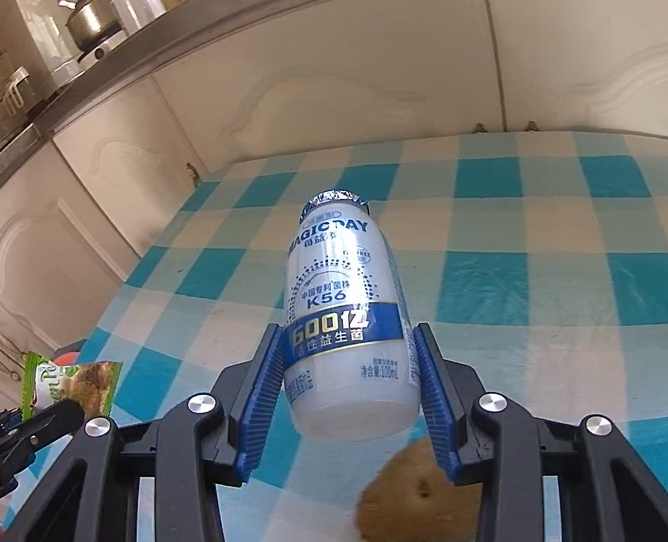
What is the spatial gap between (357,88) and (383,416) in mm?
321

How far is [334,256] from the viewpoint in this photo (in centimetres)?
11.7

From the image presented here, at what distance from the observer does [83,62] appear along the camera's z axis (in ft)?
1.998

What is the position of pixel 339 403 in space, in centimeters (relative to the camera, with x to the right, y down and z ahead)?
(0.1, 3.5, 9.2)

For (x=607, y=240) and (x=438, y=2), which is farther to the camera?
(x=438, y=2)

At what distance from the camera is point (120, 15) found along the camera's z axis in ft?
1.316

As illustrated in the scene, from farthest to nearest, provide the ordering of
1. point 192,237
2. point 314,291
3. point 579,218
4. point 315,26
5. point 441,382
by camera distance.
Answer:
point 192,237, point 315,26, point 579,218, point 314,291, point 441,382

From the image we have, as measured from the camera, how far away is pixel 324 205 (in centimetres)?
13.9

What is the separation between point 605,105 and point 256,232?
0.351 m

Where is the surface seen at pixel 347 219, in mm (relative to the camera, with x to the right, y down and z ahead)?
(5, -18, 129)

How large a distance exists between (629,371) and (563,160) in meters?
0.194

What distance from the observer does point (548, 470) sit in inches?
2.50

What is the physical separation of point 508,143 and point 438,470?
0.281m

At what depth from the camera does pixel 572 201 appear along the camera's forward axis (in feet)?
0.736

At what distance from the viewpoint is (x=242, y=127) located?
0.413 m

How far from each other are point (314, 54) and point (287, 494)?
0.360 m

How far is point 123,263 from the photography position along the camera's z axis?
31.34 inches

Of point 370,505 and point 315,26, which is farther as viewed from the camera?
point 315,26

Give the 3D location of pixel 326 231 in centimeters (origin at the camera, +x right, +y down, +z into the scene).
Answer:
(-0.3, -1.4, 12.6)

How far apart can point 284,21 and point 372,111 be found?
131mm

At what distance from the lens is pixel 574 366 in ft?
0.506

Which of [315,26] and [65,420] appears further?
[315,26]

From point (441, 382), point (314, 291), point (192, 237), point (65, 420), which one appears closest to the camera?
point (441, 382)
